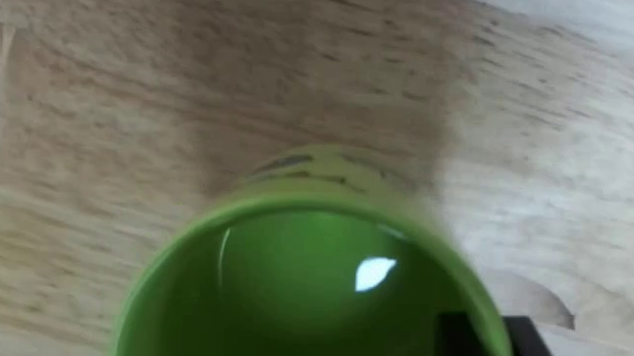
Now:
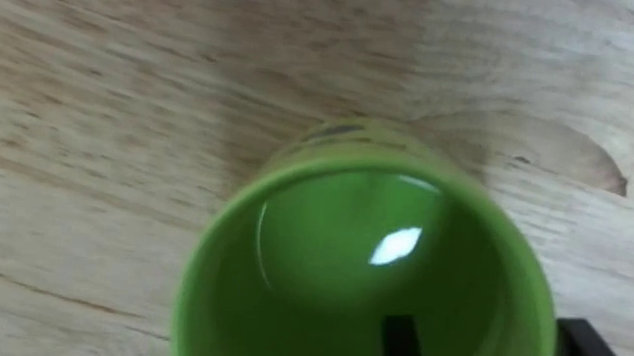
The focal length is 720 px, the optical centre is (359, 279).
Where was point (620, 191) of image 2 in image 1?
[569, 326]
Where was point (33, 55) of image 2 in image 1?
[51, 236]
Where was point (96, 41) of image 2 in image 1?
[104, 223]
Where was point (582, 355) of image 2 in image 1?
on the gripper
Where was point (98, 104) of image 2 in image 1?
[108, 274]
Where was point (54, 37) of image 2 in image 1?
[68, 221]
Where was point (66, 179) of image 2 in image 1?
[82, 337]
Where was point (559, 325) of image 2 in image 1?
moved
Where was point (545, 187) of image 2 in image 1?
hidden
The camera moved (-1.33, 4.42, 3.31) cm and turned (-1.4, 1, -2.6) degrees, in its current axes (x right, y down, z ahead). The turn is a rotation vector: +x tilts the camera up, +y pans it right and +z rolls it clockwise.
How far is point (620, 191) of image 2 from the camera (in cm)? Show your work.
Same point in image 1: (569, 326)
Lens distortion: small
Corrected for the turn = (569, 326) rotated by (1.4, -1, 2.6) degrees = (553, 317)
Disparity in y = 317 - 191 = 126 px
Pixels from centre = 317 - 279 = 38 px
Depth = (focal length * move down - pixels from centre * move ahead) / disparity = (720 * 4.42 - 38 * 3.31) / 126 = (3182.4 - 125.78) / 126 = 3056.62 / 126 = 24.3 cm
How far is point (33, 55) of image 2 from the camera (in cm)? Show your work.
Same point in image 1: (51, 236)
Lens distortion: small
Corrected for the turn = (51, 236) rotated by (1.4, -1, 2.6) degrees = (38, 204)
Disparity in y = 204 - 55 = 149 px
Pixels from centre = 204 - 279 = -75 px
Depth = (focal length * move down - pixels from centre * move ahead) / disparity = (720 * 4.42 - (-75) * 3.31) / 149 = (3182.4 - (-248.25)) / 149 = 3430.65 / 149 = 23.0 cm
